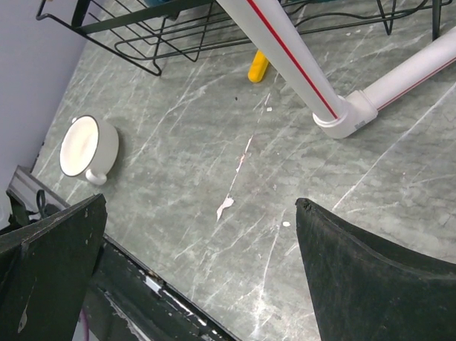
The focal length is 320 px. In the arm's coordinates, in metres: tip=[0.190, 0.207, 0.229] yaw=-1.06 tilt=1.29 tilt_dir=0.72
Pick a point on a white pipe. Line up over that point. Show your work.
White pipe: at (249, 3)
Going straight down, the gripper lands at: (335, 245)
Error right in the image ≈ 0.033 m (measured in the arm's xy plane; from this camera angle, the point appears left of the landing spot)
Error up in the image ≈ 0.098 m
Image right, in the arm's axes = (cos(yaw), sin(yaw)) = (cos(-1.06), sin(-1.06)) = (0.489, -0.872)
Image up, in the arm's axes = (-sin(yaw), cos(yaw)) = (0.872, 0.489)
Move = error right × image right + error up × image up = 0.033 × (0.489, -0.872) + 0.098 × (0.872, 0.489) = (0.102, 0.019) m
Goal = tip + move = (0.190, 0.207) + (0.102, 0.019) = (0.292, 0.226) m
Distance to move = √(0.102² + 0.019²) = 0.104 m
Lined up before moving (within 0.02 m)? 0.104 ≥ 0.02, so no
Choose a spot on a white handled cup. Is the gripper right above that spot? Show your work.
White handled cup: at (90, 145)
Going straight down, the gripper lands at: (335, 245)
Error right in the image ≈ -0.351 m
Error up in the image ≈ 0.174 m
Image right, in the arm's axes = (cos(yaw), sin(yaw)) = (cos(-1.06), sin(-1.06)) = (0.489, -0.872)
Image up, in the arm's axes = (-sin(yaw), cos(yaw)) = (0.872, 0.489)
Move = error right × image right + error up × image up = -0.351 × (0.489, -0.872) + 0.174 × (0.872, 0.489) = (-0.020, 0.391) m
Goal = tip + move = (0.190, 0.207) + (-0.020, 0.391) = (0.170, 0.598) m
Distance to move = √((-0.020)² + 0.391²) = 0.392 m
Lined up (within 0.02 m)? 0.392 ≥ 0.02, so no
